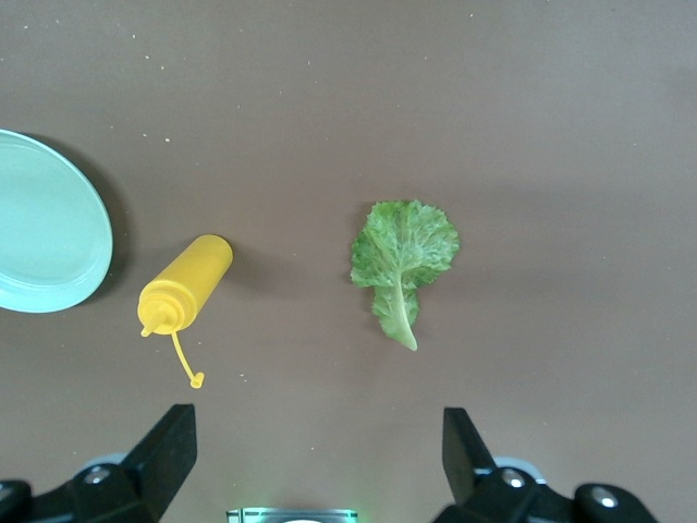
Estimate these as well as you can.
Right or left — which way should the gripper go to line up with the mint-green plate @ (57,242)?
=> left
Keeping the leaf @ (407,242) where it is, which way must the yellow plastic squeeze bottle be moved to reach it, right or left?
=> right
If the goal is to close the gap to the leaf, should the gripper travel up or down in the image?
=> up
